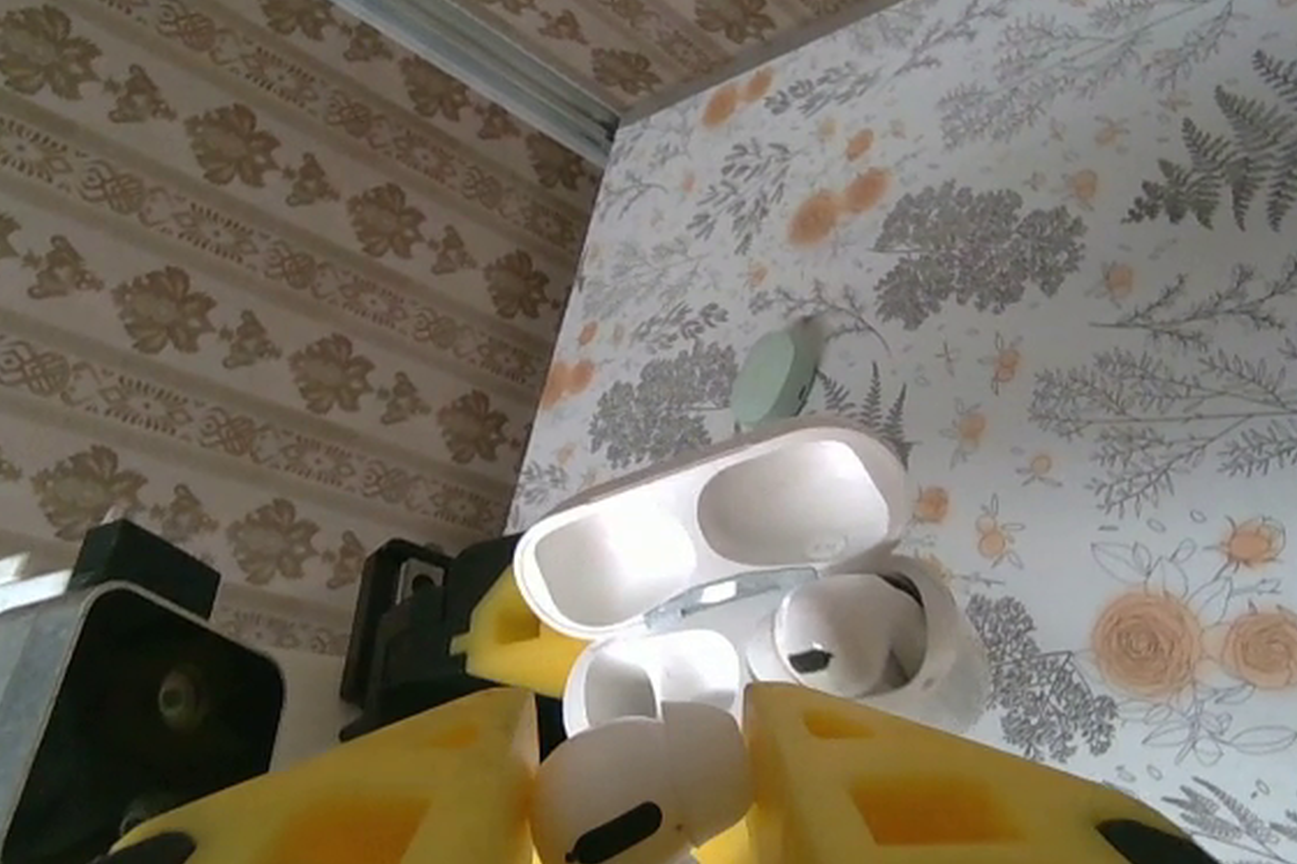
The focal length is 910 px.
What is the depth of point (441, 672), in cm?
15.8
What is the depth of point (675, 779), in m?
0.08
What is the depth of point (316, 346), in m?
0.74
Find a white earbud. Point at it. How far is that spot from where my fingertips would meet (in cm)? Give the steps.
Where the fingertips would meet: at (641, 726), depth ≈ 9.3 cm
White earbud: at (640, 788), depth ≈ 8.2 cm
Ahead = object depth - fingertip depth = 8.2 - 9.3 = -1.1 cm
Right of the fingertips ≈ 0.0 cm
Down from the fingertips ≈ 0.1 cm
Straight-line distance = sqrt(ahead^2 + right^2 + down^2) = sqrt((-1.1)^2 + 0.0^2 + 0.1^2) = 1.1 cm
